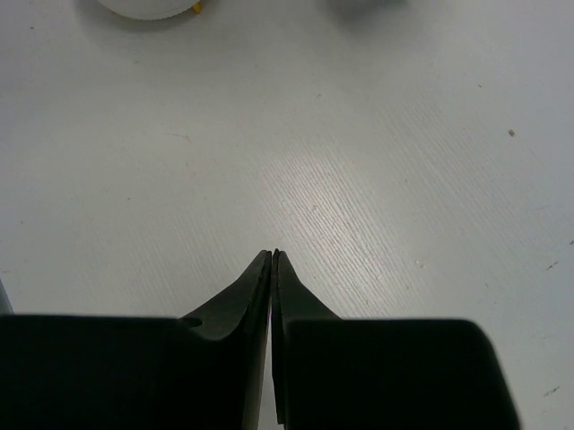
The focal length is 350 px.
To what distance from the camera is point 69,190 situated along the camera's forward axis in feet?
1.082

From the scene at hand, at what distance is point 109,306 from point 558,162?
43.0 centimetres

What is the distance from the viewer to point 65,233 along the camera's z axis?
0.322 m

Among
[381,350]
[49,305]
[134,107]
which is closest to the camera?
[381,350]

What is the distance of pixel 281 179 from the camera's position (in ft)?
1.073

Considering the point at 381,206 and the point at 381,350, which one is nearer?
the point at 381,350

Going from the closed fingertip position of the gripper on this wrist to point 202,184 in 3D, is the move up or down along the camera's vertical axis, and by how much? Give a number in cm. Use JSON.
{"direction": "up", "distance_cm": 5.0}

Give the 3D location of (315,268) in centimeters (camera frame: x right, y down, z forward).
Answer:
(2.5, 4.2, 31.0)

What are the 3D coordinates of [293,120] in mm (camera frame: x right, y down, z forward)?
(6, -96, 339)

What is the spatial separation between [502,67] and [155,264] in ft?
1.262

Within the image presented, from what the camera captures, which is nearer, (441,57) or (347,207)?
(347,207)

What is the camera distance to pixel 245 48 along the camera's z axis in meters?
0.355

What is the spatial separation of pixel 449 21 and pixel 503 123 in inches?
4.76

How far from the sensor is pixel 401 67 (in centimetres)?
34.7

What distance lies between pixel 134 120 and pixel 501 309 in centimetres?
38.0

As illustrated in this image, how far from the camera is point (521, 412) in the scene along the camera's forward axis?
0.929 feet

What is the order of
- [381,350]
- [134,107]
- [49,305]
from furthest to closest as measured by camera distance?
[134,107], [49,305], [381,350]

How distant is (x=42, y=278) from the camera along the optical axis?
0.314 meters

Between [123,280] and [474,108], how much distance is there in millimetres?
367

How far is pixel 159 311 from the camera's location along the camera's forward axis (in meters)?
0.306

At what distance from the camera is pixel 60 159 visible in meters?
0.336

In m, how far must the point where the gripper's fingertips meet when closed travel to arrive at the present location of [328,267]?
0.168

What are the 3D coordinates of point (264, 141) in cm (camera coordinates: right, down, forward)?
(-2.2, -7.5, 33.5)

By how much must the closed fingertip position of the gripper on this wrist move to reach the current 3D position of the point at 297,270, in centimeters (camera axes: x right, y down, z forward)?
(1.5, 2.7, 16.1)

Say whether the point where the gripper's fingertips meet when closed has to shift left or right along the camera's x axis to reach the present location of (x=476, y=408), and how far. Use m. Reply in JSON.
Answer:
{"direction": "right", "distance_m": 0.022}

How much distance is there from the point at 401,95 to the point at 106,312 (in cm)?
34.0
